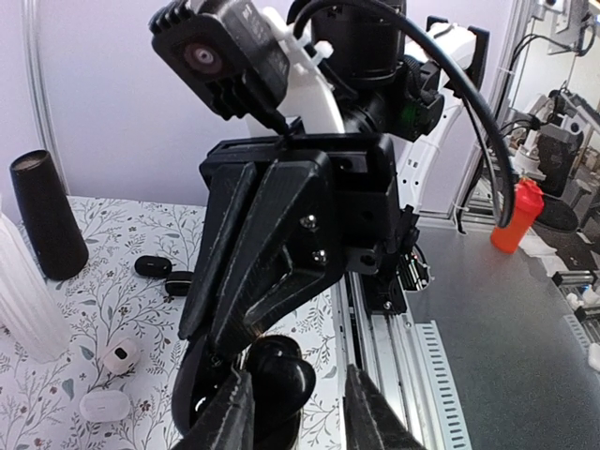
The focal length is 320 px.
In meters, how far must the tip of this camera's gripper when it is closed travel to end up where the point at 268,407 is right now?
0.014

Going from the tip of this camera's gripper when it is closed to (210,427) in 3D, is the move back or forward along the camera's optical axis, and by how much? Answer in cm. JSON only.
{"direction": "back", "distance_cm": 3.3}

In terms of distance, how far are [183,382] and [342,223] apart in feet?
0.319

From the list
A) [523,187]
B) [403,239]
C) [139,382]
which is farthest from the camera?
[523,187]

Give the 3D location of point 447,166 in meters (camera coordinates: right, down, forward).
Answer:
(0.342, -0.124, 0.668)

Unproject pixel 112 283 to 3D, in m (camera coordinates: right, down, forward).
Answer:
(-0.308, 0.104, 0.465)

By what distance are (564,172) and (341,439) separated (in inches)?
92.58

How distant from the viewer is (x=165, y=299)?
45.9cm

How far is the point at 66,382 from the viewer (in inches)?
12.22

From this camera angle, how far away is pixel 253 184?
13.8 centimetres

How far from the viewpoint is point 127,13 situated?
1.568ft

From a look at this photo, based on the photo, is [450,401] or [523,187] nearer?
[450,401]

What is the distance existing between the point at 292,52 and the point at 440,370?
0.449 m

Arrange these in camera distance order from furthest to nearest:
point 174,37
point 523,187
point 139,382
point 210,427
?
point 523,187 → point 139,382 → point 174,37 → point 210,427

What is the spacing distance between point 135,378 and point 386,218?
0.381m

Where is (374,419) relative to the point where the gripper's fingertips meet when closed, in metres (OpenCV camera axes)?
(0.018, -0.005, -0.030)

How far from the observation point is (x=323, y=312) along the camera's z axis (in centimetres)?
47.5

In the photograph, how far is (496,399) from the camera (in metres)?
0.350

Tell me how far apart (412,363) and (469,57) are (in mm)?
426

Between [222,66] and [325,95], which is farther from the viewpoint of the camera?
[325,95]

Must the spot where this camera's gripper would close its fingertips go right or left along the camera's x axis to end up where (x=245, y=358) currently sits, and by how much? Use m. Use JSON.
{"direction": "left", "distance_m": 0.020}

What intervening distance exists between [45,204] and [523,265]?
93.6cm

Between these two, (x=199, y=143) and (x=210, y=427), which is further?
(x=199, y=143)

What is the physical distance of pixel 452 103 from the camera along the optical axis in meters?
0.399

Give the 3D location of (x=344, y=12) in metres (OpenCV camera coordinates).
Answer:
(0.026, -0.113, 0.147)

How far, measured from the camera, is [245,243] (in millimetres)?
117

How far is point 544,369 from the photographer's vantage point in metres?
0.385
